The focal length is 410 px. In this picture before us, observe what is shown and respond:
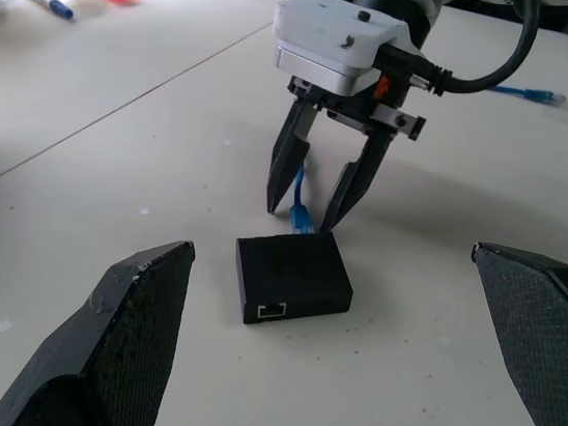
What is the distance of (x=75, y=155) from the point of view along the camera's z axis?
300mm

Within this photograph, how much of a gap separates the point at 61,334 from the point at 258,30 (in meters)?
0.500

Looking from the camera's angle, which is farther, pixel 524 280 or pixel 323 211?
pixel 323 211

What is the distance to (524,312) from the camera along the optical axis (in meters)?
0.079

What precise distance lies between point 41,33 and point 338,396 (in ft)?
1.569

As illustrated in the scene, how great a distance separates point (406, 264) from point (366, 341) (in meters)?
0.060

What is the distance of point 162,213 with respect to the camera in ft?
0.855

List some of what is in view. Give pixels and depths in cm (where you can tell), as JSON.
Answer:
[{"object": "box", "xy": [290, 276], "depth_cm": 20.8}, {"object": "table", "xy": [463, 316]}]

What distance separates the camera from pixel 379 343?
0.645 ft

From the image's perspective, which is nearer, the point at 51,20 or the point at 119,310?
the point at 119,310

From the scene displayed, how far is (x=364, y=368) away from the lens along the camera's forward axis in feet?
0.609

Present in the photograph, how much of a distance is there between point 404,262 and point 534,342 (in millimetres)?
164

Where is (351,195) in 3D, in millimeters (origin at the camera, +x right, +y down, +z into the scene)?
(40, -10, 241)

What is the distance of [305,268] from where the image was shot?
0.212 metres

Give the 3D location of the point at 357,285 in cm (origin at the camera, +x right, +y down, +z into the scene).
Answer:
(4.0, 4.0, 22.4)

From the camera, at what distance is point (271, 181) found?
10.12 inches

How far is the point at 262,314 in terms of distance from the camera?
198 millimetres

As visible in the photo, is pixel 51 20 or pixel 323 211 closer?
pixel 323 211
